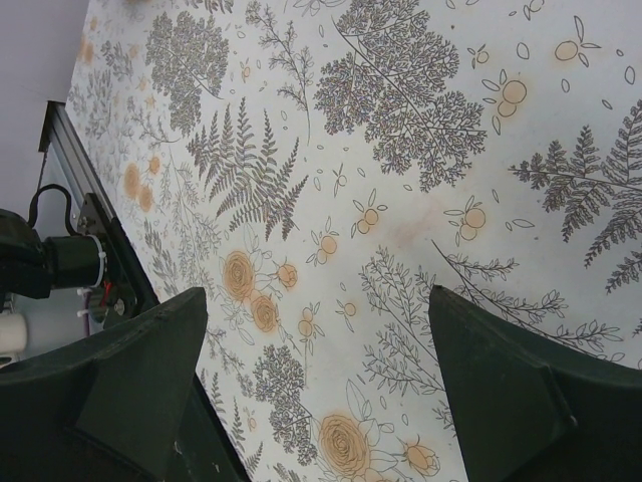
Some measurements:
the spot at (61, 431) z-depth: 0.066 m
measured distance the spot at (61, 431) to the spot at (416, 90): 0.208 m
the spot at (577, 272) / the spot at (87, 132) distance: 0.586 m
